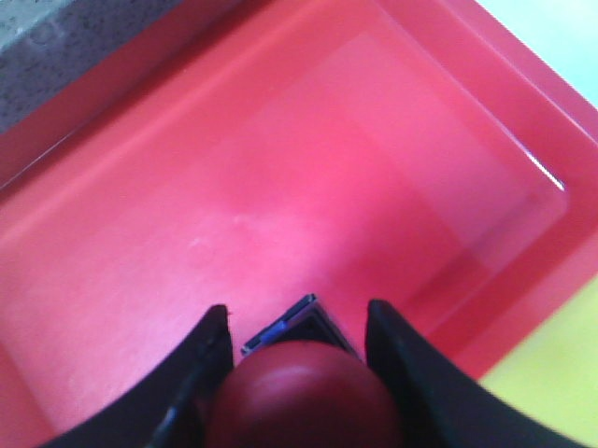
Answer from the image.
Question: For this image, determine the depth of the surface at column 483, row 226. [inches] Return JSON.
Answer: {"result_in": 9.5}

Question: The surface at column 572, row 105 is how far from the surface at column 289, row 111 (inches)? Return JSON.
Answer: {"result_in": 5.7}

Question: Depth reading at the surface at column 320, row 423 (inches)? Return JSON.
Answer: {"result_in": 3.2}

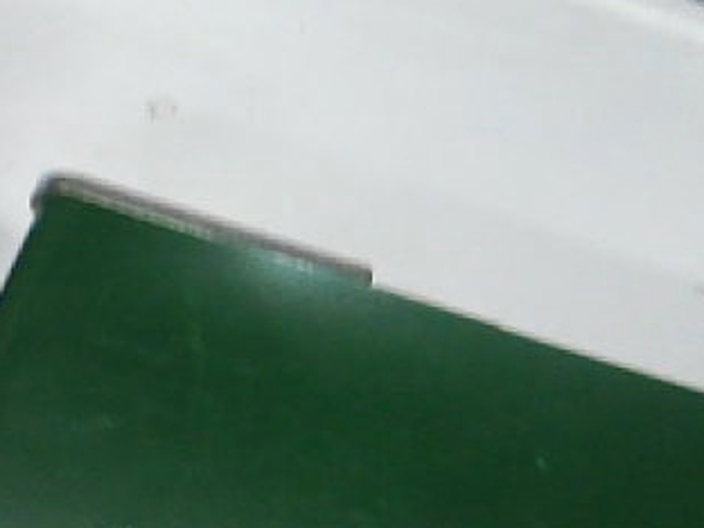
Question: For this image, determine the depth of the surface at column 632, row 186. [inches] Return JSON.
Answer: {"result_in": 14.5}

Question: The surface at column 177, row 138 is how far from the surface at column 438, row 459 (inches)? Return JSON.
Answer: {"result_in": 6.0}

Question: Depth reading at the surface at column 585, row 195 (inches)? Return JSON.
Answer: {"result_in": 14.3}

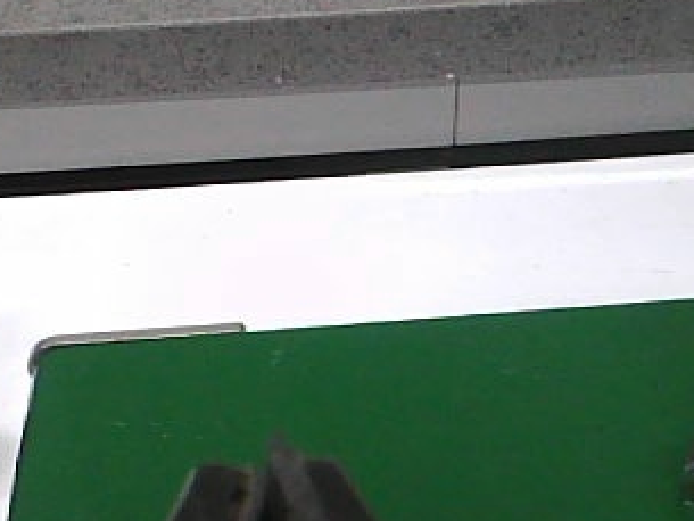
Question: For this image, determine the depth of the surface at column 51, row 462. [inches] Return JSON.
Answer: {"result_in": 14.2}

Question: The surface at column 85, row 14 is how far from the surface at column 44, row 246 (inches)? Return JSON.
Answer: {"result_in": 4.6}

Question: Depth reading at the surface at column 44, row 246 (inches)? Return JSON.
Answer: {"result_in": 21.8}

